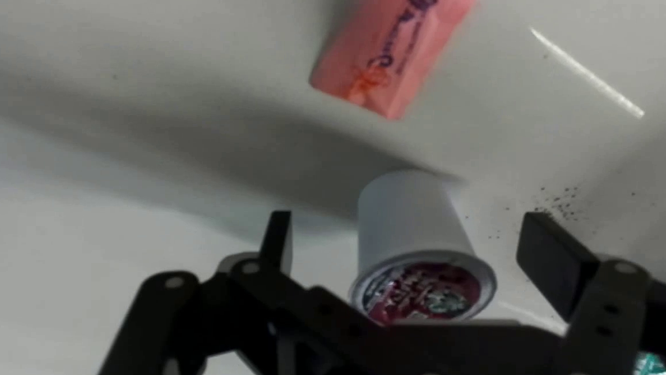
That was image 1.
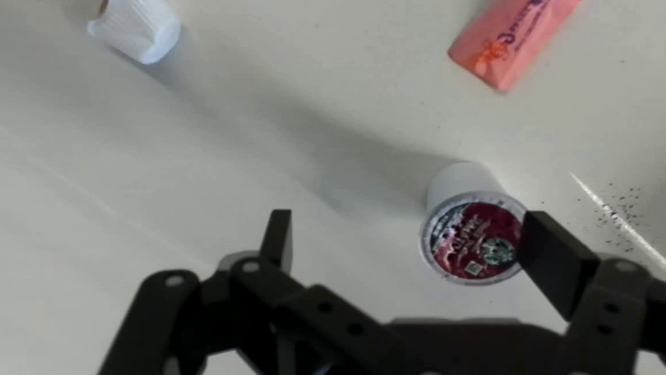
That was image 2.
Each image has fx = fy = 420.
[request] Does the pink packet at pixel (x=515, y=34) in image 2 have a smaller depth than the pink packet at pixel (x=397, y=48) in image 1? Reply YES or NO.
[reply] NO.
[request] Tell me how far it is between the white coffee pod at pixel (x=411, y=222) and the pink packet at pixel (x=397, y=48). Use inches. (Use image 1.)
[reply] 2
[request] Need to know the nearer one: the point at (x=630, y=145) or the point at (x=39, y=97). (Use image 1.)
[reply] point at (x=39, y=97)
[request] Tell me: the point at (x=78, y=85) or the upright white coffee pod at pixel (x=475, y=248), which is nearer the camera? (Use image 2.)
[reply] upright white coffee pod at pixel (x=475, y=248)
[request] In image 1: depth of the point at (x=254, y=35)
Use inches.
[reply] 5
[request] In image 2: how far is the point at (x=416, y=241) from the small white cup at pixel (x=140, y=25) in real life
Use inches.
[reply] 7
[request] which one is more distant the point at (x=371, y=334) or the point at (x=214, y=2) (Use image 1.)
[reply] point at (x=214, y=2)
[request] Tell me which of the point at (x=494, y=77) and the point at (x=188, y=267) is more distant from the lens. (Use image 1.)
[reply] point at (x=188, y=267)
